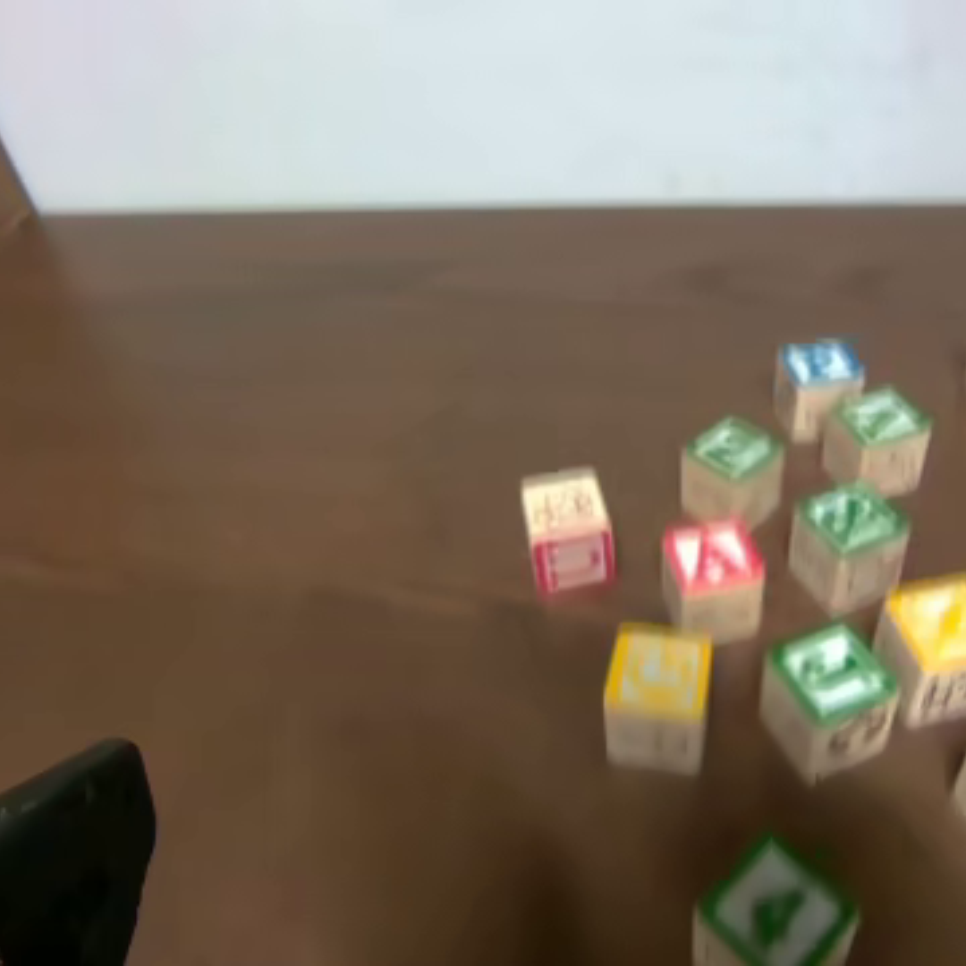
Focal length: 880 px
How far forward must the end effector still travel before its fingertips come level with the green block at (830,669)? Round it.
about 14 centimetres

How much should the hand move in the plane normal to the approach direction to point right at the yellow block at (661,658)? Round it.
3 centimetres to the right / 10 centimetres down

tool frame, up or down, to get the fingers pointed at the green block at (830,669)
down

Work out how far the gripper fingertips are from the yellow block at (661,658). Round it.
about 18 centimetres

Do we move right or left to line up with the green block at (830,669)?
right

